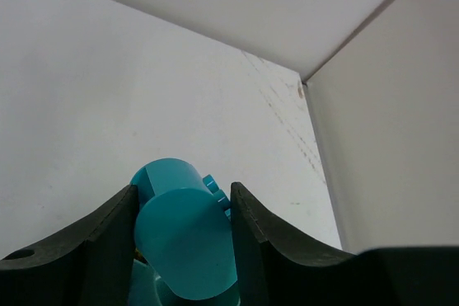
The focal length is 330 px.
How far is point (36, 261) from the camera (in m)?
0.07
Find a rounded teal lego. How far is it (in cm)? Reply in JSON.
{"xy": [183, 230], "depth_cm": 13.4}
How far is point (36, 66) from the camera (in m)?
0.39
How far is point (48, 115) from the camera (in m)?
0.36
